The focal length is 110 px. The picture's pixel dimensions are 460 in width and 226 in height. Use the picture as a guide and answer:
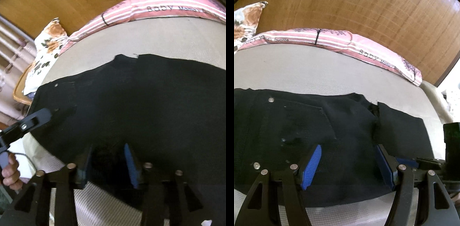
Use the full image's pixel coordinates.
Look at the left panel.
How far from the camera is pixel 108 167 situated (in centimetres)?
12.4

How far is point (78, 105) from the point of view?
0.192m

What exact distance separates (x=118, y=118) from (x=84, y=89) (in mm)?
98

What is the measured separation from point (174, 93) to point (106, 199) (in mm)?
164

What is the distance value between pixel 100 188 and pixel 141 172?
0.286 ft

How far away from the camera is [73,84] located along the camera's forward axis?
0.220 m

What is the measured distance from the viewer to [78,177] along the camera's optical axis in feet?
0.212

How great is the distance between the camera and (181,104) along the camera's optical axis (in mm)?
111

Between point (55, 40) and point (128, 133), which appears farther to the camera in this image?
point (55, 40)

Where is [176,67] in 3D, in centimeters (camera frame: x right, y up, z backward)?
(9.2, 6.7, -12.6)

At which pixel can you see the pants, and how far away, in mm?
(143, 104), 132 mm

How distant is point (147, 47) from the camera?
7.80 inches

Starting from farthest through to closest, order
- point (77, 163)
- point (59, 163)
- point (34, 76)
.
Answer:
point (34, 76) → point (59, 163) → point (77, 163)

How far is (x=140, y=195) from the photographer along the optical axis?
9.3 centimetres

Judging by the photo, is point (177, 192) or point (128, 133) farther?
point (128, 133)

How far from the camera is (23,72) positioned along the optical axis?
0.710m

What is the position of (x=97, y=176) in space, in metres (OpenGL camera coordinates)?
(-0.021, -0.086, -0.125)

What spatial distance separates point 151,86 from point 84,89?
0.124 m
